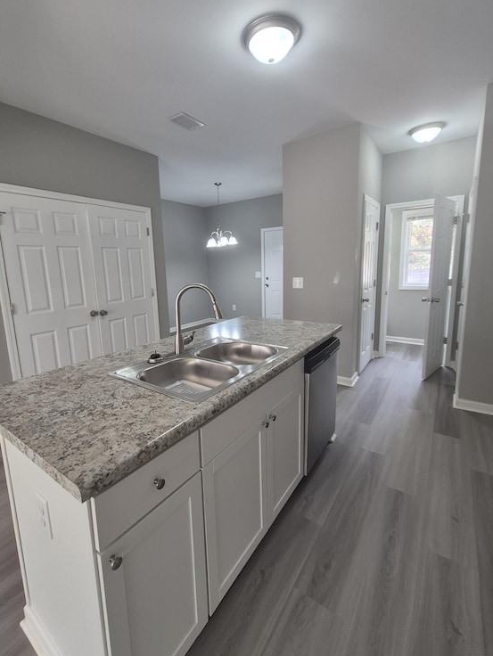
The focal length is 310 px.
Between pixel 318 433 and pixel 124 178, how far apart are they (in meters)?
3.27

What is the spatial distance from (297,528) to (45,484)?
4.42 feet

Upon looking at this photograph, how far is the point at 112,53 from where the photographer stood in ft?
6.19

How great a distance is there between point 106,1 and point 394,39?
5.55 ft

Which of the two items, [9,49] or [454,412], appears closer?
[9,49]

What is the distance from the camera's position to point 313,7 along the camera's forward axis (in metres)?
1.63

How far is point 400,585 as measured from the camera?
143 centimetres

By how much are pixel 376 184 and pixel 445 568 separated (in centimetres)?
388

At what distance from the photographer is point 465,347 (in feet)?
9.71

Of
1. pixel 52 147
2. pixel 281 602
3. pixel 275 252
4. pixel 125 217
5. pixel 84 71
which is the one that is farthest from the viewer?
pixel 275 252

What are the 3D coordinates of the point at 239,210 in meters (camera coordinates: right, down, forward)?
(-0.17, -2.58, 6.66)

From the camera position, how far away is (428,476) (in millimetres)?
2110

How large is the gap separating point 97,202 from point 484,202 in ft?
11.8

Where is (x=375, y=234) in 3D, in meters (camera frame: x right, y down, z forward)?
(1.65, -1.20, 3.97)

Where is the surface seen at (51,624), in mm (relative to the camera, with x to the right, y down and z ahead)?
(-688, 1040, 1088)

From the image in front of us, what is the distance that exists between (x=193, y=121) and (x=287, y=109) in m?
0.87

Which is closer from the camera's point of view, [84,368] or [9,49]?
[84,368]

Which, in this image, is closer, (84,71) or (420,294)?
(84,71)

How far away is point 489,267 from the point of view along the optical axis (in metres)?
2.74

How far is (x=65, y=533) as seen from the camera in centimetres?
85

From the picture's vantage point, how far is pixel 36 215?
264cm

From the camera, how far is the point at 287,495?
5.81 ft

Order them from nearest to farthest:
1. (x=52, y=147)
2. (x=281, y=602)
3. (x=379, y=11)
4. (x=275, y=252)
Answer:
(x=281, y=602) → (x=379, y=11) → (x=52, y=147) → (x=275, y=252)
